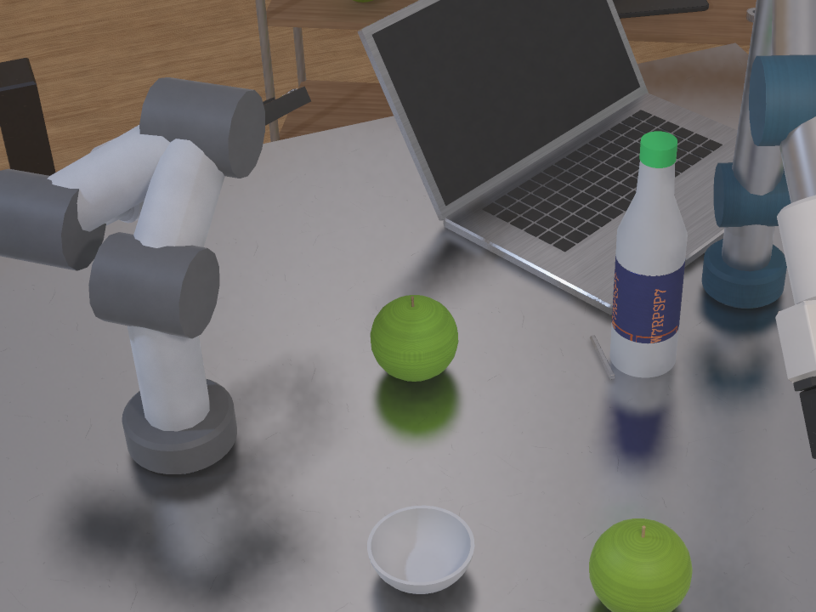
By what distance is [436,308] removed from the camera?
1340 millimetres

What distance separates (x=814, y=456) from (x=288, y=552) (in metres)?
0.450

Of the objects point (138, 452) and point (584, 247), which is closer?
point (138, 452)

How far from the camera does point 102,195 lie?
122.9 centimetres

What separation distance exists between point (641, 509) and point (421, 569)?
0.190 meters

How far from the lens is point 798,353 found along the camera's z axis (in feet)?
3.103

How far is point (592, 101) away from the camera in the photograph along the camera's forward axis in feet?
5.506

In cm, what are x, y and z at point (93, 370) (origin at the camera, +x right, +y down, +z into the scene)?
(-29.1, 5.9, 139.7)

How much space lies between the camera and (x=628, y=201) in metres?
1.556

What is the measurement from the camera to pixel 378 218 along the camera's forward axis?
157.3 centimetres

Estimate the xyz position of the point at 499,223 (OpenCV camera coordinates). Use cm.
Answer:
(9.3, -8.3, 153.6)

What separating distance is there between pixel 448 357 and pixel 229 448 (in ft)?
0.684

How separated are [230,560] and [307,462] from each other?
0.402ft

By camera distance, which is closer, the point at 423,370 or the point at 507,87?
the point at 423,370

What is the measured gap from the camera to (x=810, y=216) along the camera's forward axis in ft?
3.120

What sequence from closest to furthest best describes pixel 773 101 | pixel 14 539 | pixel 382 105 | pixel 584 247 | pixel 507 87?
pixel 773 101
pixel 14 539
pixel 584 247
pixel 507 87
pixel 382 105

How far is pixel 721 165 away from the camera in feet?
4.530

